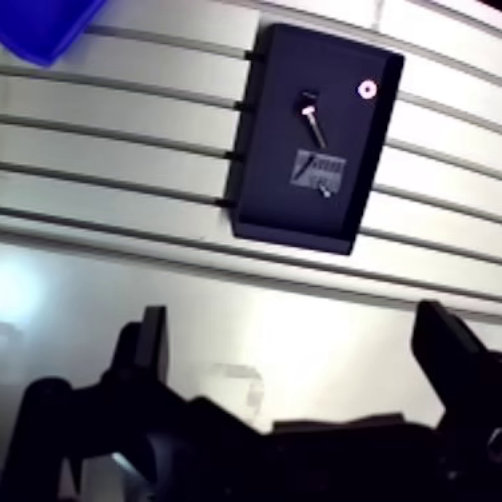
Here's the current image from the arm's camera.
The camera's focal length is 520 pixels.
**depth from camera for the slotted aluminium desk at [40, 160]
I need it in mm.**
approx. 494 mm

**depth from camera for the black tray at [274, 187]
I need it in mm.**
approx. 502 mm

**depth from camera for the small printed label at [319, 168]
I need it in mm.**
approx. 493 mm

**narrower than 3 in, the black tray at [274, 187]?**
no

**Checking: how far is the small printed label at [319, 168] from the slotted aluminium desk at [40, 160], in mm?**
approx. 279 mm

